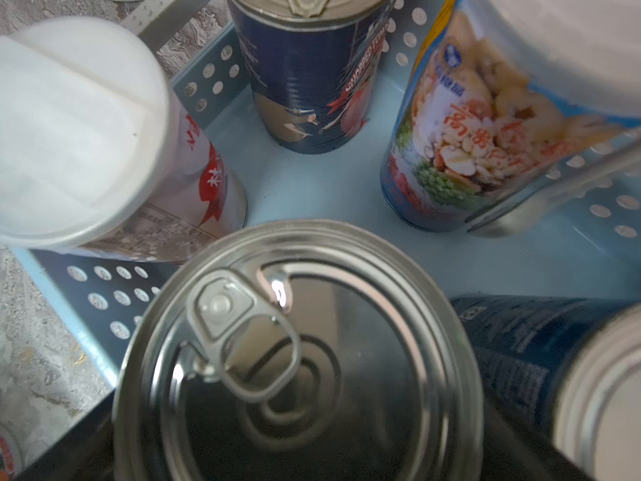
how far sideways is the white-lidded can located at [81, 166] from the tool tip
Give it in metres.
About 0.063 m to the left.
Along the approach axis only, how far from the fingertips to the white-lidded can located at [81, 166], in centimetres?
Estimated 2.1 cm.
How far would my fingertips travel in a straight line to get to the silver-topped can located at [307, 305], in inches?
1.5 in away.
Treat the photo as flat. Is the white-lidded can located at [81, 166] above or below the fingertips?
In the photo, the white-lidded can located at [81, 166] is above the fingertips.
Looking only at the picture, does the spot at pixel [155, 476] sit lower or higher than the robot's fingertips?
In the picture, the spot at pixel [155, 476] appears lower than the robot's fingertips.
